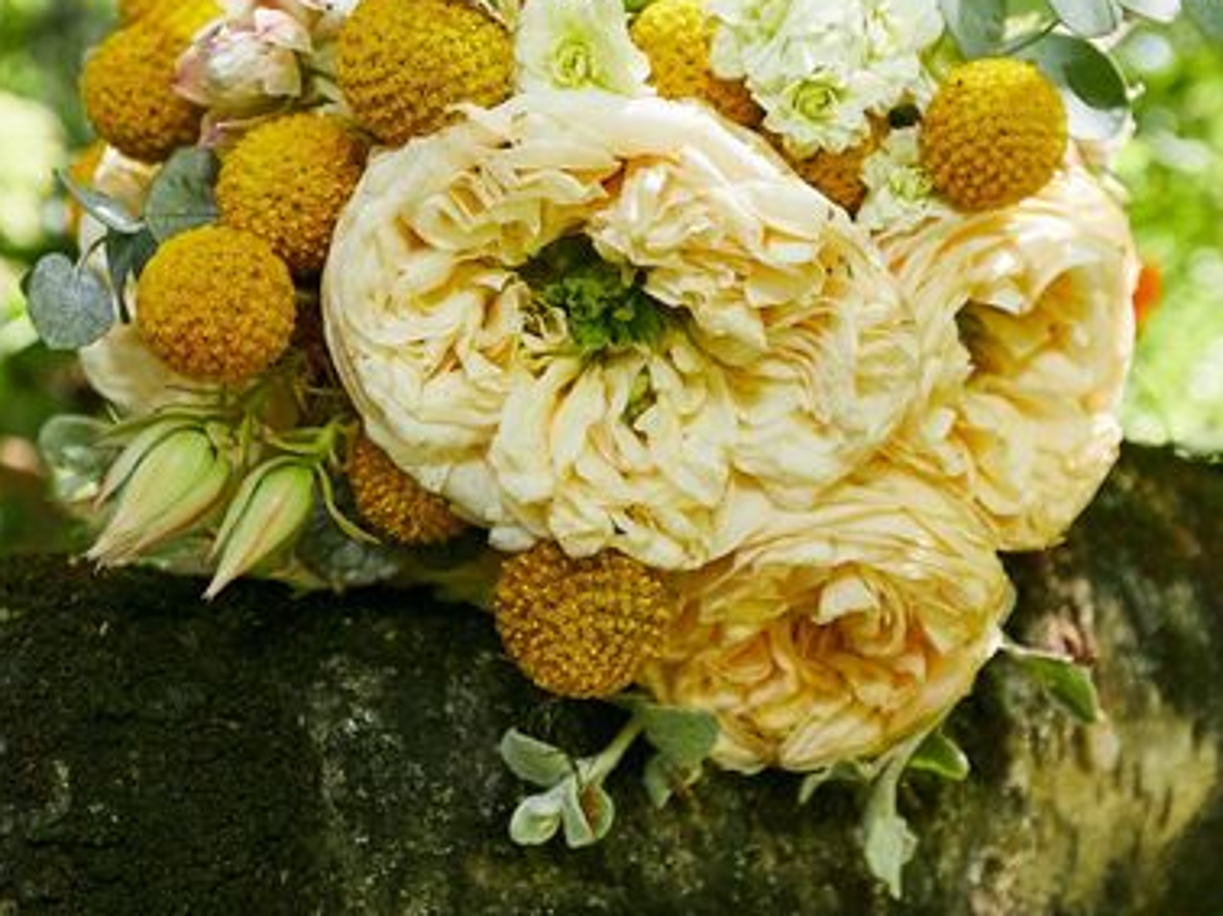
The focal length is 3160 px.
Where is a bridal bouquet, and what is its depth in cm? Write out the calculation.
Position in the image: (619, 263)
Edge pixels: (85, 98), (1114, 419)
Span in pixels = √((1114 - 85)² + (419 - 98)²) = 1078 px
Actual span ≈ 17.8 cm
Distance from the camera = focal length × actual span / span in pixels = 3160 × 17.8 / 1078 = 52.2 cm
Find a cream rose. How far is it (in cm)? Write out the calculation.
Position in the image: (609, 409)
Edge pixels: (331, 267), (914, 390)
Span in pixels = √((914 - 331)² + (390 - 267)²) = 596 px
Actual span ≈ 9.5 cm
Distance from the camera = focal length × actual span / span in pixels = 3160 × 9.5 / 596 = 50.4 cm
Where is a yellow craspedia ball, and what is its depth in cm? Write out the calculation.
Position in the image: (418, 59)
Edge pixels: (338, 72), (509, 50)
Span in pixels = √((509 - 338)² + (72 - 50)²) = 172 px
Actual span ≈ 2.8 cm
Distance from the camera = focal length × actual span / span in pixels = 3160 × 2.8 / 172 = 51.4 cm
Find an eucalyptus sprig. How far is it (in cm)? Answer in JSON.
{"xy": [1101, 4], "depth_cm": 54.8}
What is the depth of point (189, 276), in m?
0.505
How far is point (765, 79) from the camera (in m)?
0.523
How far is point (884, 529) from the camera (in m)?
0.517
